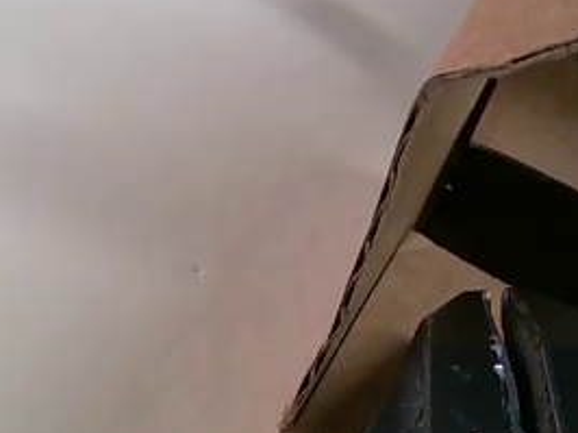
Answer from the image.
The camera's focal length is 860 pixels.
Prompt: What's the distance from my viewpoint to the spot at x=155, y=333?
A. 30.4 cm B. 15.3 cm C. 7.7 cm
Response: B.

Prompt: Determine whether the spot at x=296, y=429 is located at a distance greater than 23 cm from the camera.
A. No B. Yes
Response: A.

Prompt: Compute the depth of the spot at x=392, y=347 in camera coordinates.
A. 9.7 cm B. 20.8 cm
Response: A.

